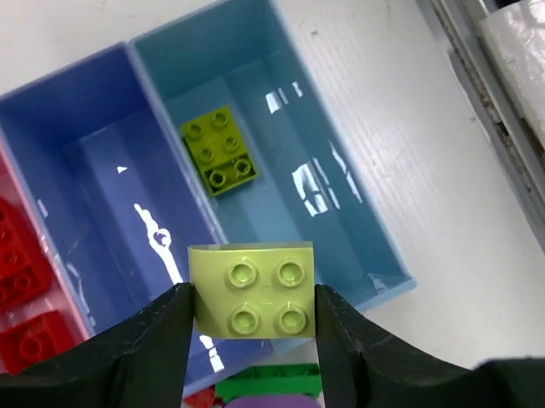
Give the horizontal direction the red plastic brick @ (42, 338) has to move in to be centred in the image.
Right

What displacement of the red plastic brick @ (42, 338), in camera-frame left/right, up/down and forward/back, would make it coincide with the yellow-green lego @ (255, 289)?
Right 13 centimeters, then up 4 centimeters, then back 9 centimeters

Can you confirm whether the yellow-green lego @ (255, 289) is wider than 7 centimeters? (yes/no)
No

